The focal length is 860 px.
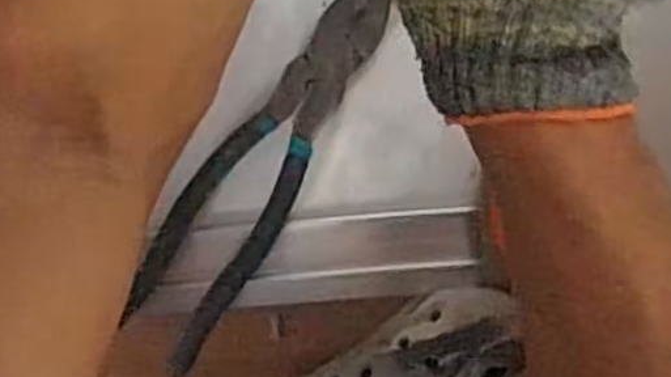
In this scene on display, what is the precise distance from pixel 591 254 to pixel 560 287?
16 millimetres

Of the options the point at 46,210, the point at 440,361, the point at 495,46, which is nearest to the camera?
the point at 46,210

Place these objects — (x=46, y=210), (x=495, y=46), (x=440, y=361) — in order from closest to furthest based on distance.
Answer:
1. (x=46, y=210)
2. (x=495, y=46)
3. (x=440, y=361)

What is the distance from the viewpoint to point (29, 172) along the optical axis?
23.6 centimetres

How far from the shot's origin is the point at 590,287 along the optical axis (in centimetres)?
28.9

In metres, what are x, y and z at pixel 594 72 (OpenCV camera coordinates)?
(0.081, -0.036, 0.278)

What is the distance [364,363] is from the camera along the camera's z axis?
481mm

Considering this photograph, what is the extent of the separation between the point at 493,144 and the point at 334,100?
0.182 metres

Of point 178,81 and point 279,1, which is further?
point 279,1

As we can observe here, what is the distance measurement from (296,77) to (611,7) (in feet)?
0.701

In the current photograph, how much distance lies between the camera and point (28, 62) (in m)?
0.246

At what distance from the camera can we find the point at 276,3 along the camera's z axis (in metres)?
0.468

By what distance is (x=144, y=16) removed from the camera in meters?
0.259

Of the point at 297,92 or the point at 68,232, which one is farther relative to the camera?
the point at 297,92

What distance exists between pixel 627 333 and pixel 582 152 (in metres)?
0.059

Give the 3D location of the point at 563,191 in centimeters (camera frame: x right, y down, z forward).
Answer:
(7.4, 0.1, 28.9)

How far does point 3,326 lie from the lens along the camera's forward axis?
20.6cm

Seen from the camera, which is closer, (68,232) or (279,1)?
(68,232)

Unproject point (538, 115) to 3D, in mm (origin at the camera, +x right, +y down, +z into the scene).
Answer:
(64, -23, 279)

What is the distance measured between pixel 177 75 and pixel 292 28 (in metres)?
0.209

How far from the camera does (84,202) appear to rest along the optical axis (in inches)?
9.60

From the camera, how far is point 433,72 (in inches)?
11.34

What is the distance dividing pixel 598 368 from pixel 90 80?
0.615ft
